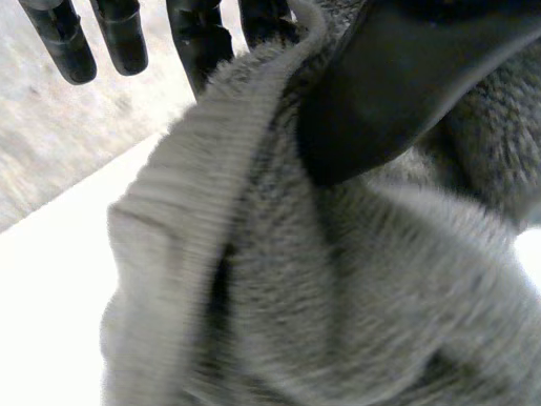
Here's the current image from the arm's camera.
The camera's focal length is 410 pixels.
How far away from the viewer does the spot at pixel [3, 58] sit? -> 21.2 in.
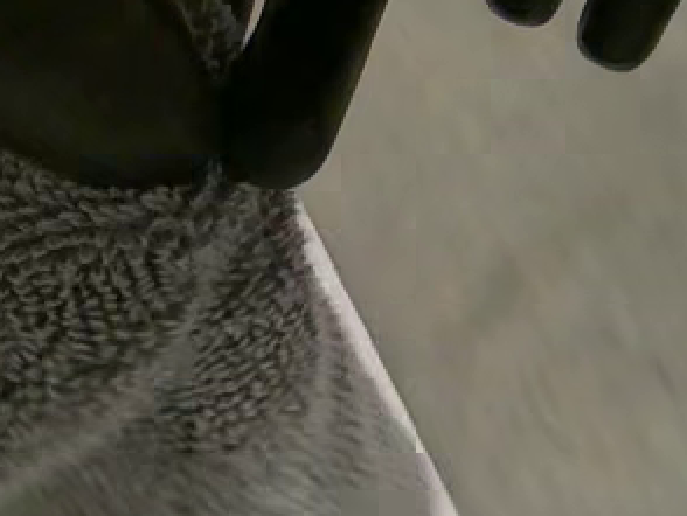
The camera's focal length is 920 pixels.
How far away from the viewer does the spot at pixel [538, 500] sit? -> 25.1 in.
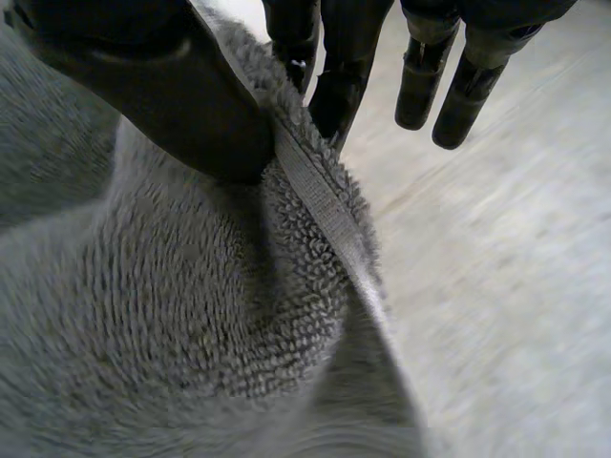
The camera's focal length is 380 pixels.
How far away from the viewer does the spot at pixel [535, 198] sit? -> 27.8 in.
